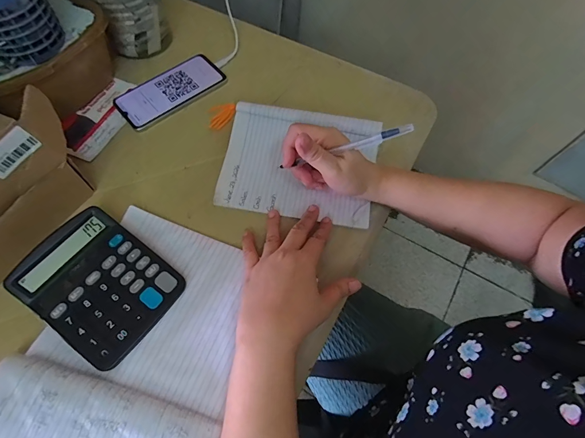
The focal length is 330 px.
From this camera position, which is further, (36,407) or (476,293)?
(476,293)

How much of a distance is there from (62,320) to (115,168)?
20.2cm

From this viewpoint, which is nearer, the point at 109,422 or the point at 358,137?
the point at 109,422

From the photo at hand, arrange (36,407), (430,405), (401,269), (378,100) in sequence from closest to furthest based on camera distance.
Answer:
1. (430,405)
2. (36,407)
3. (378,100)
4. (401,269)

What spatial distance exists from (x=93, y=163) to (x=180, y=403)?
12.79 inches

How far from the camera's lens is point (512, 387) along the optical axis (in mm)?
217

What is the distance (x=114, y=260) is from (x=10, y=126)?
157mm

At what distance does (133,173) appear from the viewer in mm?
443

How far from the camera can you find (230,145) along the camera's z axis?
446mm

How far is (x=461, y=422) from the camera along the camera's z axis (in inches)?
8.94

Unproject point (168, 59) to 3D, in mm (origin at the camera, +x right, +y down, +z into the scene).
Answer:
(-199, -257, 532)

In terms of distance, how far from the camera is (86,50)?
431mm

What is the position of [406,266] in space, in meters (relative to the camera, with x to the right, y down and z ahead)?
(0.391, 0.164, 1.130)

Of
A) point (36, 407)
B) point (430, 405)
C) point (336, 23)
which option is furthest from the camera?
point (336, 23)

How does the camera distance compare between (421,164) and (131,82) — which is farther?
(421,164)

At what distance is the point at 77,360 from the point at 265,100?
411 mm

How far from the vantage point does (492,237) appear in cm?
37.7

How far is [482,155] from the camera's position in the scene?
44.08 inches

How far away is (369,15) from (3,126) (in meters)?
1.01

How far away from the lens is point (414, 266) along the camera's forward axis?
3.707 ft

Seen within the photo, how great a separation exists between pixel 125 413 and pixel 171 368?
5.2cm

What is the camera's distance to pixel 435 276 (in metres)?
1.11

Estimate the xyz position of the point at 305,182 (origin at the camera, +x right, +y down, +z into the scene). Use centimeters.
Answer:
(1.6, -4.4, 39.9)
